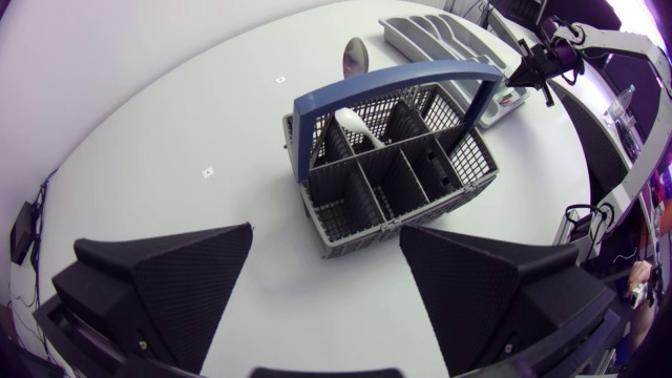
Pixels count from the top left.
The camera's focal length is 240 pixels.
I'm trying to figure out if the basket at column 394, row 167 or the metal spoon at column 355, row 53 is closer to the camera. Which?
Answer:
Checking the basket at column 394, row 167 against the metal spoon at column 355, row 53, the one with less depth is the metal spoon.
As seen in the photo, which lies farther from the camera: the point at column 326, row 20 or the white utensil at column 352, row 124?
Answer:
For the point at column 326, row 20 versus the white utensil at column 352, row 124, the deeper object is the point at column 326, row 20.
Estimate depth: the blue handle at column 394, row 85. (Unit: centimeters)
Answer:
The distance from the camera to the blue handle at column 394, row 85 is 14.6 cm.
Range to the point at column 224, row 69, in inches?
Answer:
From where the picture was taken, the point at column 224, row 69 is about 18.9 in away.
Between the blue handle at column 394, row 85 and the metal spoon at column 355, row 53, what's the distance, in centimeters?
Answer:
A string stretched from the blue handle at column 394, row 85 to the metal spoon at column 355, row 53 would measure 10.1 cm.
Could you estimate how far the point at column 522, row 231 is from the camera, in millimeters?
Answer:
In camera coordinates, the point at column 522, row 231 has a depth of 305 mm.
